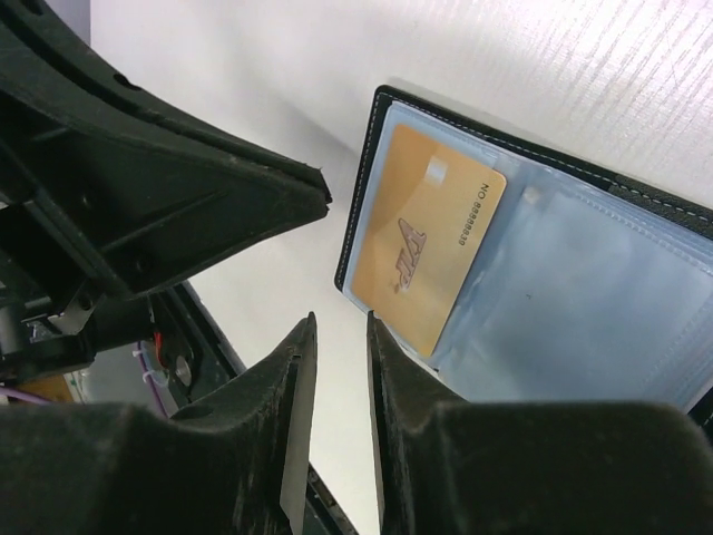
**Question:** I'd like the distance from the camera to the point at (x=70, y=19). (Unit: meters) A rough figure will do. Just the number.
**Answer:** 0.47

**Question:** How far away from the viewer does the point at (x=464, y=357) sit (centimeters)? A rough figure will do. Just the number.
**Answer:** 18

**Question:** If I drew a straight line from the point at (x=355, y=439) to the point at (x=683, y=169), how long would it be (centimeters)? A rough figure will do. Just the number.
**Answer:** 20

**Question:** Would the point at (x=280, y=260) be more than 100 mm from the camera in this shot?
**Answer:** yes

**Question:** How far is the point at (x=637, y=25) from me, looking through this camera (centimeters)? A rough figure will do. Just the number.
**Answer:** 12

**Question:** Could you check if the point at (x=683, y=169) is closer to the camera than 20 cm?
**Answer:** yes

